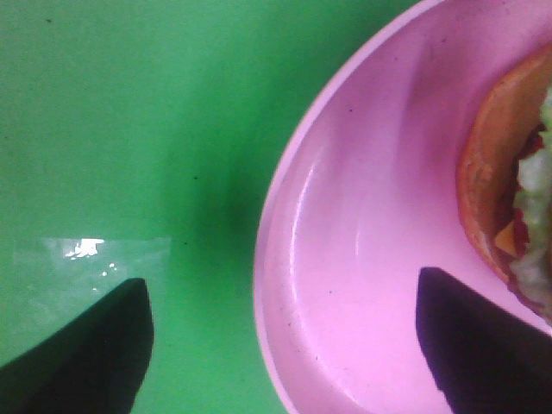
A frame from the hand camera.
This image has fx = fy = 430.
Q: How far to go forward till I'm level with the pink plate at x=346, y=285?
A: 5 centimeters along the approach axis.
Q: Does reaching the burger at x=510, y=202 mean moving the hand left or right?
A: Hmm, right.
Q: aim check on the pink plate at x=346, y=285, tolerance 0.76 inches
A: no
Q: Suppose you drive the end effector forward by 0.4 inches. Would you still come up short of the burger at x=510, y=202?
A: yes
